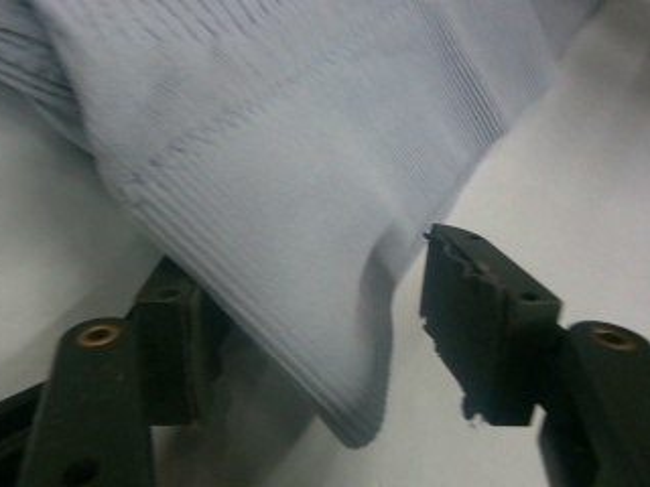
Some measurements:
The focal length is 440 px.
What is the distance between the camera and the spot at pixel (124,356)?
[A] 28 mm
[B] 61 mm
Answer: B
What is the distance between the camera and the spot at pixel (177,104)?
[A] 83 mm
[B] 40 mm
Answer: A
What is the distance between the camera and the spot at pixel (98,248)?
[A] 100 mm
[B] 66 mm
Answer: A
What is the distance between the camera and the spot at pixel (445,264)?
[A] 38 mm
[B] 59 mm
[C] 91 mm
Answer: C
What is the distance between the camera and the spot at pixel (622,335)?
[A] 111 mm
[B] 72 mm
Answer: B
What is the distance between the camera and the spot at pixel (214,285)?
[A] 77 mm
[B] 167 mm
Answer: A
